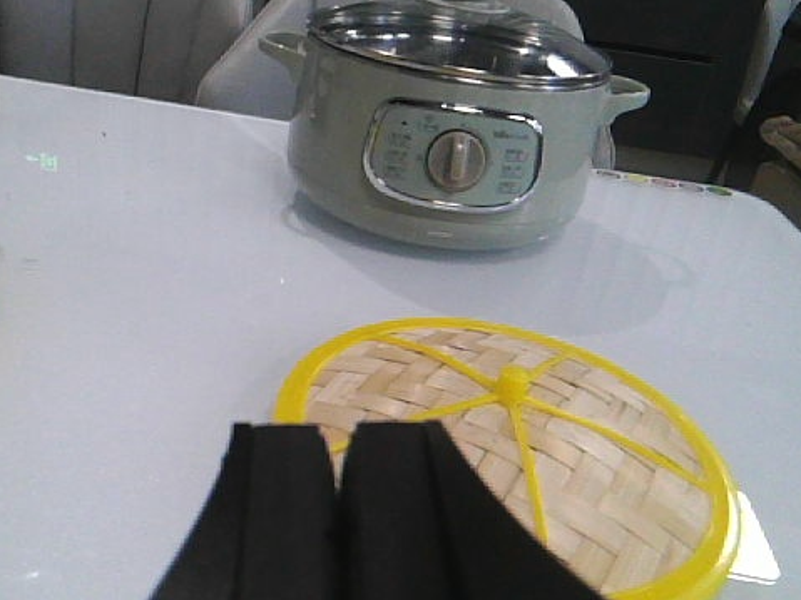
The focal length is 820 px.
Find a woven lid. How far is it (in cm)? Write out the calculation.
Location: (586, 452)
Edge pixels: (328, 342), (735, 546)
Span in pixels = √((735 − 328)² + (546 − 342)²) = 455 px
Actual span ≈ 21.2 cm
Distance from the camera = focal length × actual span ÷ span in pixels = 820 × 21.2 ÷ 455 = 38.2 cm
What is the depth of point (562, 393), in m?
0.406
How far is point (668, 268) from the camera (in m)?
0.656
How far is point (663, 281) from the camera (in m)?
0.631
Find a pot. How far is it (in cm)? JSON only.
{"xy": [452, 112], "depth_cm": 54.7}
